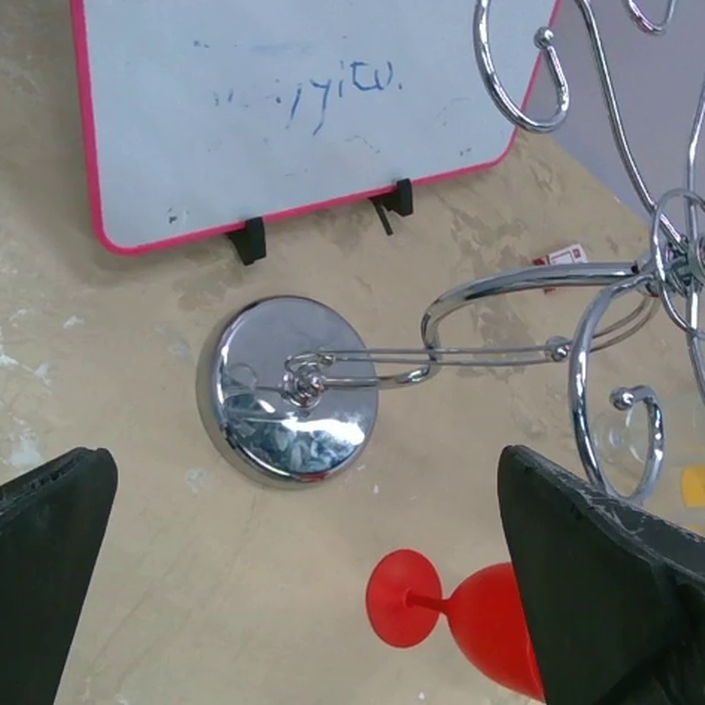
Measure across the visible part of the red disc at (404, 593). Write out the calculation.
Actual size ~ 7.4 cm
Edge pixels: (404, 550), (404, 647)
Apparent size = 647 - 550 = 97 px
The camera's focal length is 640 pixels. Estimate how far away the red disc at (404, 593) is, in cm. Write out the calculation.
Depth = focal length * actual size / apparent size = 640 * 7.4 / 97 = 48.8 cm
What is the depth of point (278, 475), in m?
0.461
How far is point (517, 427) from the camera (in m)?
0.619
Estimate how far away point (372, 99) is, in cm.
47.6
